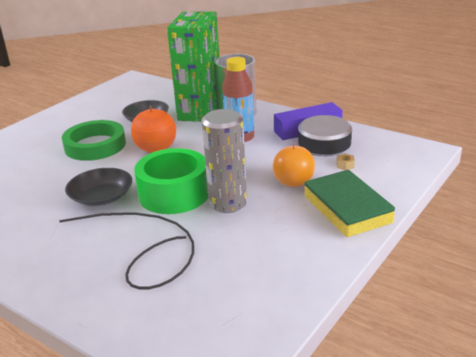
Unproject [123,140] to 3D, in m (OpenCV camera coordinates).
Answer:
(-0.189, -0.064, 1.001)

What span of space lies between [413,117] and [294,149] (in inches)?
75.36

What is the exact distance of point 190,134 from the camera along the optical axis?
3.381 feet

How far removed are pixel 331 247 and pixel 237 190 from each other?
5.78 inches

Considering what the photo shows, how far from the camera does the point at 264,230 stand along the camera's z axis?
2.562 feet

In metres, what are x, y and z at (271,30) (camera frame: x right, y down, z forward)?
(0.209, -0.936, 3.805)

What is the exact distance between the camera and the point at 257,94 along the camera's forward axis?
293.5cm

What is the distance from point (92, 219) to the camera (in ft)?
2.70

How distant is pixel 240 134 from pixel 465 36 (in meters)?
3.15

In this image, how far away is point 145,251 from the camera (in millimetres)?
751

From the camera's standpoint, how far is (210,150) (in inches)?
30.43

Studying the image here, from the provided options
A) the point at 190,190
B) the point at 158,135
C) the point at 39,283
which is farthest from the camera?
the point at 158,135

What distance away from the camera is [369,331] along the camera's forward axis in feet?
5.12

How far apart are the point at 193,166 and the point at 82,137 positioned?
0.26 m

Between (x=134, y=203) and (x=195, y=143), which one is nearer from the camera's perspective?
(x=134, y=203)

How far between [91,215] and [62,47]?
3.14m

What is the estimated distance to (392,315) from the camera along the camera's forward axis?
1604 mm

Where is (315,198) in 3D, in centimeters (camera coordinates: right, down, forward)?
(10.5, 2.6, 81.1)

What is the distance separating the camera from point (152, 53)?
3.52 metres

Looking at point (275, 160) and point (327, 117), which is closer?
point (275, 160)

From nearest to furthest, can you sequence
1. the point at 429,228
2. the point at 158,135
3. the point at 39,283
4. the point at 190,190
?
the point at 39,283 → the point at 190,190 → the point at 158,135 → the point at 429,228

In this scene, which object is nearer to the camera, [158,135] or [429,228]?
[158,135]

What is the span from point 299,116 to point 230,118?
25.8 cm
